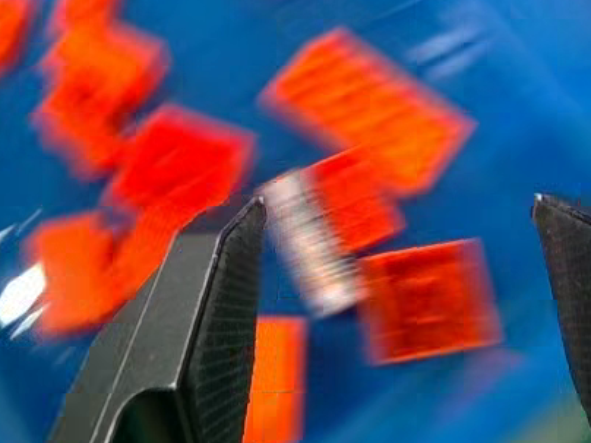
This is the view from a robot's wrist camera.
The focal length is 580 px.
the point at (x=464, y=35) to the battery at (x=307, y=241) straight line - 3.7 inches
measured depth of the battery at (x=307, y=241) - 7.1 inches
sensor-to-point at (x=185, y=394) distance - 2.5 inches
